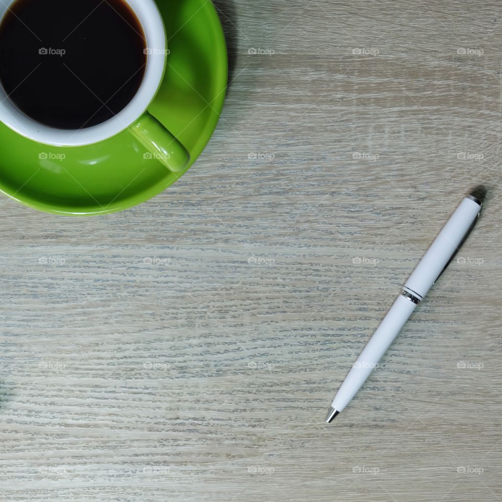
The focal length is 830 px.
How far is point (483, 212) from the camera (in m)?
0.419
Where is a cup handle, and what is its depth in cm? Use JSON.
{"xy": [160, 143], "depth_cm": 34.7}
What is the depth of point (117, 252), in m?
0.411
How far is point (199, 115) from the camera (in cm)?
38.0
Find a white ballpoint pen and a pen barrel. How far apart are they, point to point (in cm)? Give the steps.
White ballpoint pen: pixel (411, 297), depth ~ 41.1 cm
Pen barrel: pixel (374, 350), depth ~ 41.1 cm
Difference in the image plane ~ 3.2 cm
Depth difference = 41.1 - 41.1 = 0.0 cm
Distance = sqrt(difference in the image plane**2 + depth difference**2) = sqrt(3.2**2 + 0.0**2) = 3.2 cm
